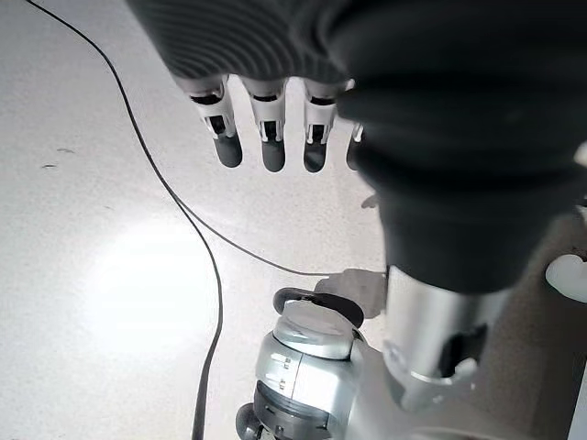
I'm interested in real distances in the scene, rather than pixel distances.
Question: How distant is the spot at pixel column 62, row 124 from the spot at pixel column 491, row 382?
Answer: Straight line: 109.8 cm.

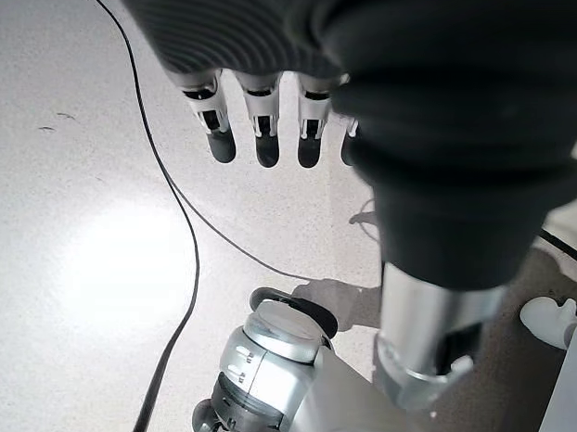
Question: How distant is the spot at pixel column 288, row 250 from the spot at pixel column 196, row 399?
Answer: Straight line: 35.7 cm.

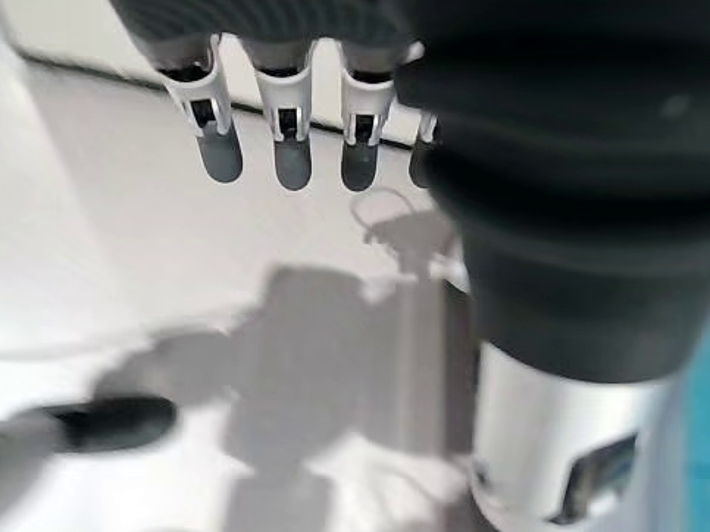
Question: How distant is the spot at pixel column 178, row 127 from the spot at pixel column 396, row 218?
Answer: Straight line: 35.3 cm.

